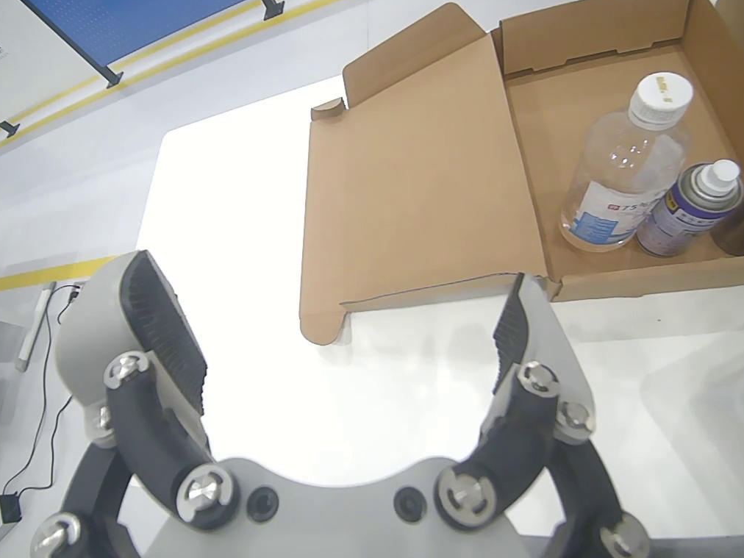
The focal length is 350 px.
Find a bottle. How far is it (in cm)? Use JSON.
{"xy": [635, 150], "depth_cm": 22.4}
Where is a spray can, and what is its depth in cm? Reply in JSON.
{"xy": [707, 192], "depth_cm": 23.4}
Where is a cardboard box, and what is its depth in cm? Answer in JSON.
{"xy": [440, 182], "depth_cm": 38.1}
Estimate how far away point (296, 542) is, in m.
0.055
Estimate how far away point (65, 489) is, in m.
1.320
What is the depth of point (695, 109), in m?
0.348
